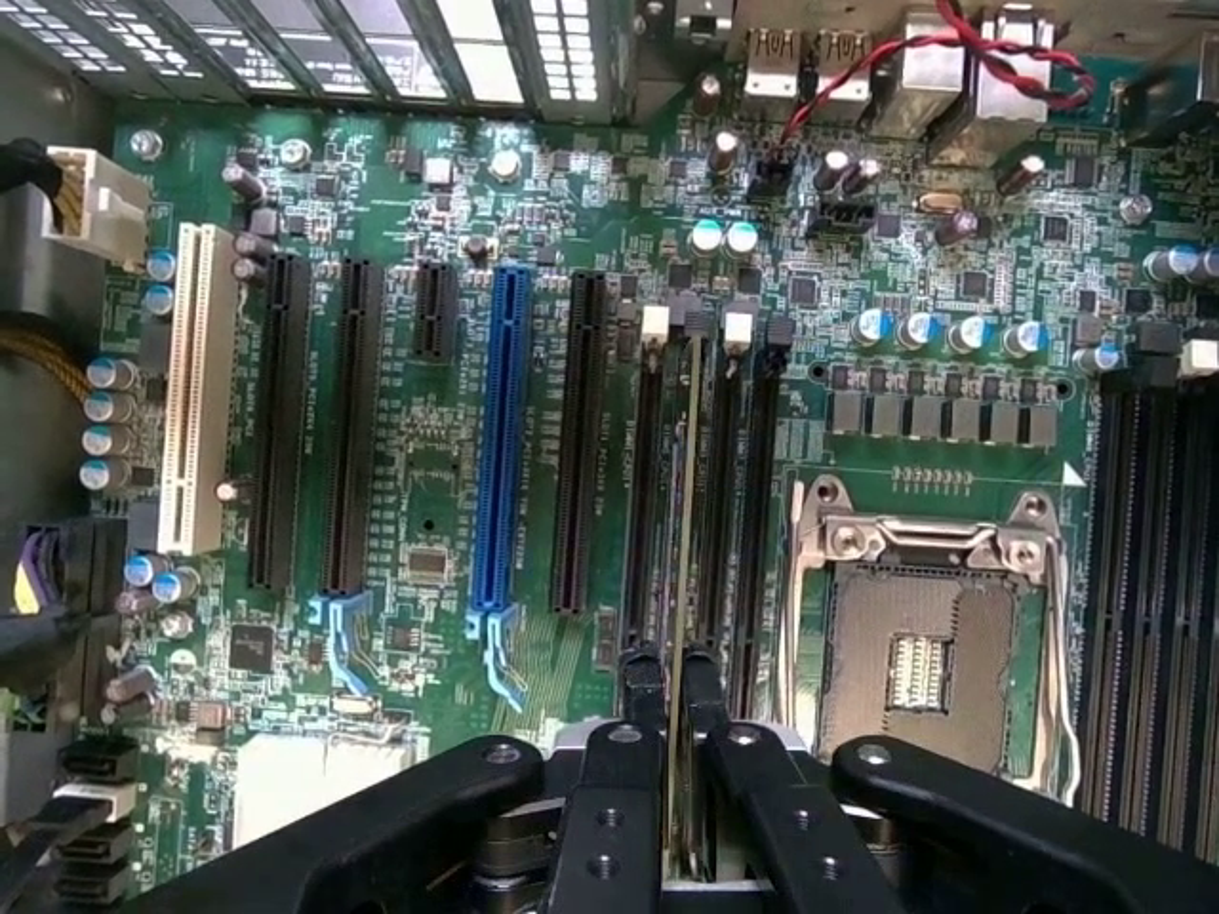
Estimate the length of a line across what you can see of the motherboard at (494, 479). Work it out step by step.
True size ≈ 27.5 cm
Edges: (98, 496), (1101, 453)
Size in the image = √((1101 - 98)² + (496 - 453)²) = 1004 px
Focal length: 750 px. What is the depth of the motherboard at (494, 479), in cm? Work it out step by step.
Depth = focal length · true size / size in the image = 750 · 27.5 / 1004 = 20.5 cm
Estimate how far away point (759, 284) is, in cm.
20.2
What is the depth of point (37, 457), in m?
0.193
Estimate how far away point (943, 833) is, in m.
0.092
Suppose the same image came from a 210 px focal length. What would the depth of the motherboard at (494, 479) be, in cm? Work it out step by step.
Depth = focal length · true size / size in the image = 210 · 27.5 / 1004 = 5.8 cm
